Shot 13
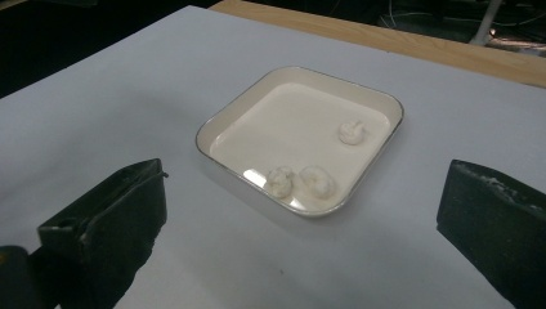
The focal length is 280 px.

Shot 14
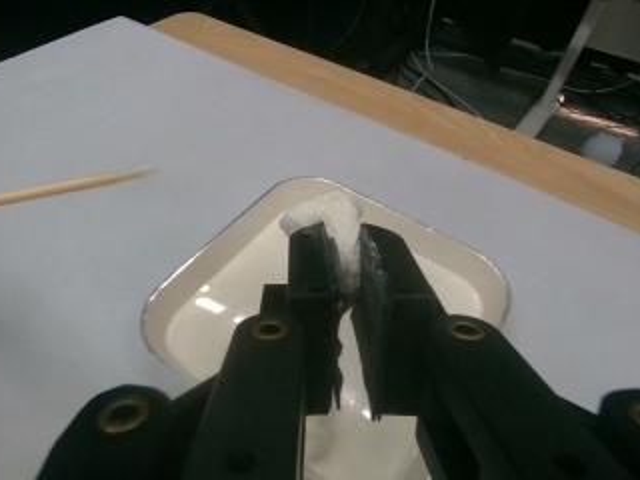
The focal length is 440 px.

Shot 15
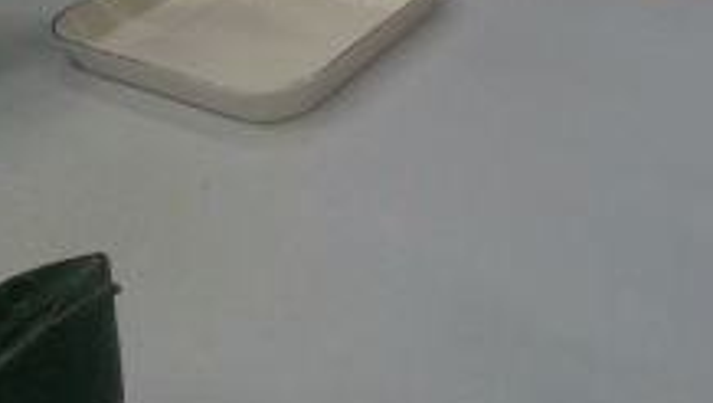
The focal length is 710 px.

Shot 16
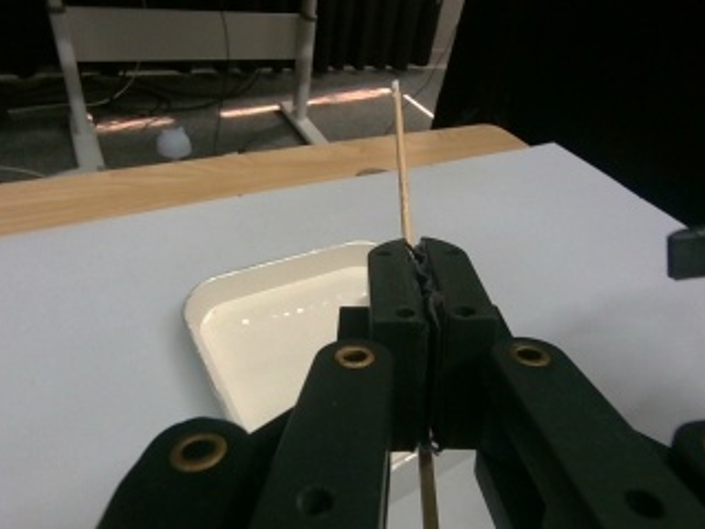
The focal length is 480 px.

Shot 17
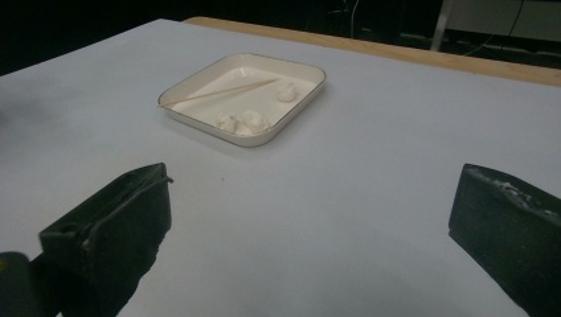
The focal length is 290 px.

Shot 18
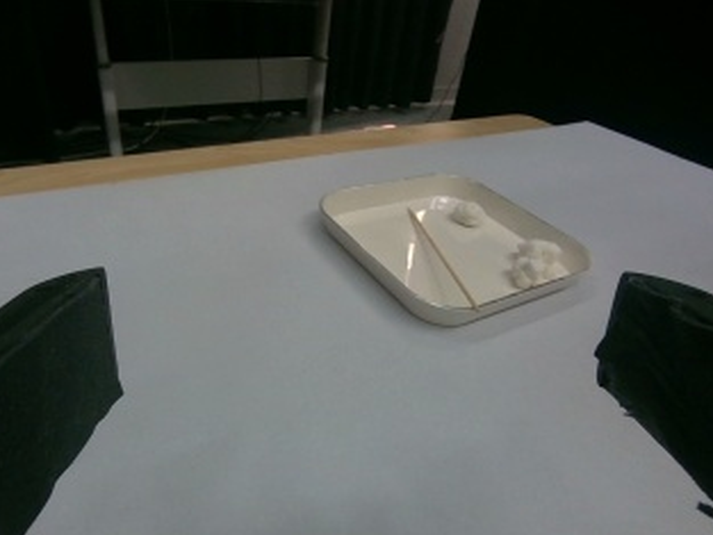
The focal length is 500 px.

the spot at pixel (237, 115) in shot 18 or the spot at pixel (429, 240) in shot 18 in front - the spot at pixel (429, 240) in shot 18
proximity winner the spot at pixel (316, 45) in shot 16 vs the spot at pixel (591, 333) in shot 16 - the spot at pixel (591, 333) in shot 16
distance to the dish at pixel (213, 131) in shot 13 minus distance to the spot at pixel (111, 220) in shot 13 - 21.0 cm
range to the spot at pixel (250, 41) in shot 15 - 35.1 cm
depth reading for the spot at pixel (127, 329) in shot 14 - 22.0 cm
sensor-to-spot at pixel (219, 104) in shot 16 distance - 191.5 cm
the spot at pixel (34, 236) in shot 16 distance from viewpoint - 32.3 cm
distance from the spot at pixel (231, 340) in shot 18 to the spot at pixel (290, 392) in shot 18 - 4.7 cm
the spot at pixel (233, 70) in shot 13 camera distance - 36.1 cm
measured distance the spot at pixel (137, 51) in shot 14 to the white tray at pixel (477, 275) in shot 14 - 37.6 cm
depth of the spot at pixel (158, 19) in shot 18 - 160.5 cm
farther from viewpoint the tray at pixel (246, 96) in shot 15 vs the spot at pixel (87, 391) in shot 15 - the tray at pixel (246, 96) in shot 15
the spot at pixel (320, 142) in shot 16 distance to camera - 178.3 cm
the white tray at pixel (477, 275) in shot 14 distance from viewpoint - 24.7 cm
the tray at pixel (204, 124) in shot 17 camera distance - 27.3 cm
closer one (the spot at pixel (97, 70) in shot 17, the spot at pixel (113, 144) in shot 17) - the spot at pixel (113, 144) in shot 17
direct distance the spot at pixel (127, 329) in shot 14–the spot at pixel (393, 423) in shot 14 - 14.0 cm
